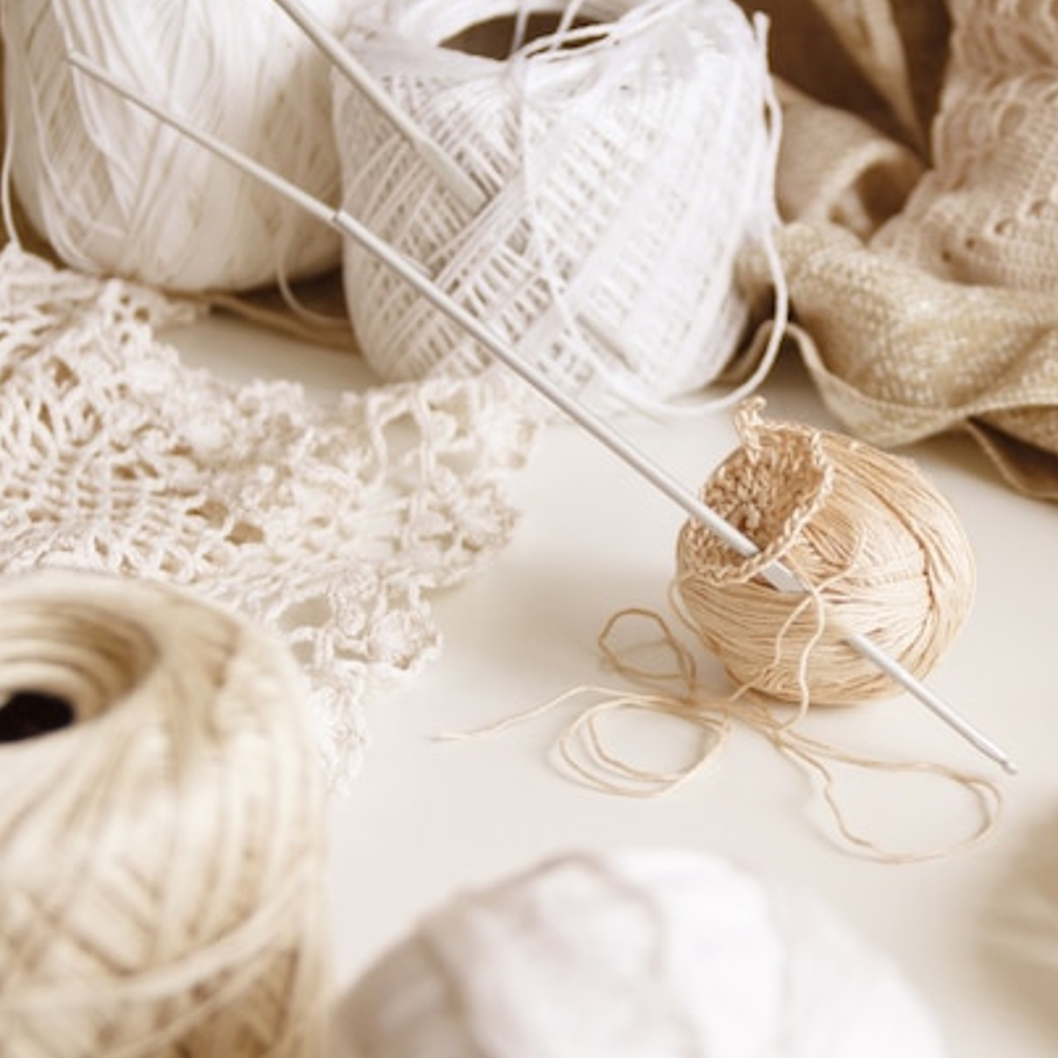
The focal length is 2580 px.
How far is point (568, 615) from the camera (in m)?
0.585
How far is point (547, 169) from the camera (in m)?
0.621
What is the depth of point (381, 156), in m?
0.631
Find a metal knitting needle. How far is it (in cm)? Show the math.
Pixel: (547, 392)
Edge pixels: (74, 53), (1012, 762)
Size in pixels = √((1012 - 74)² + (762 - 53)²) = 1176 px
Real size ≈ 24.0 cm
Distance = focal length × real size / size in pixels = 2580 × 24.0 / 1176 = 52.7 cm
